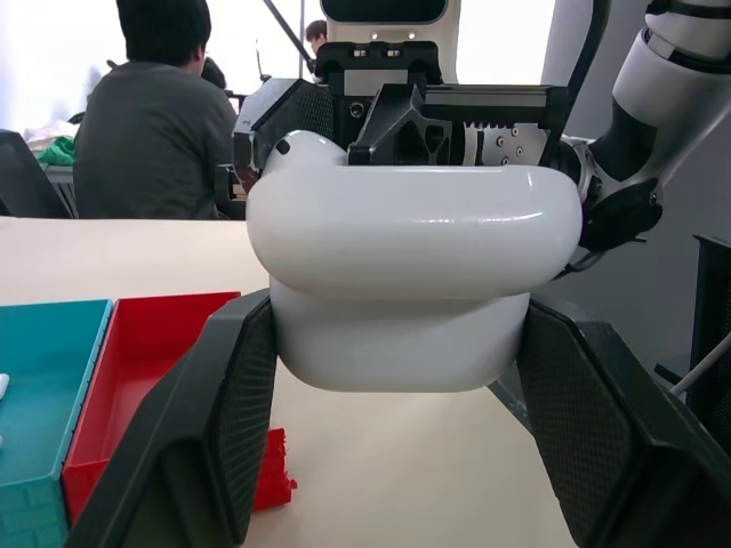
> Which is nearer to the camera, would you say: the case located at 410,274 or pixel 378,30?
The case located at 410,274, by the look of it.
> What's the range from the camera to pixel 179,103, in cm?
It's about 96.1 centimetres away.
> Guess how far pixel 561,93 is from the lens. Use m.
I'd estimate 0.134 metres.
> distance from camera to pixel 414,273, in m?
Roughly 0.069 metres from the viewpoint.
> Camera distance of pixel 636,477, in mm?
Approximately 58 millimetres.
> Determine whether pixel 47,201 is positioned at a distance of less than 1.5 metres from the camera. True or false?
True
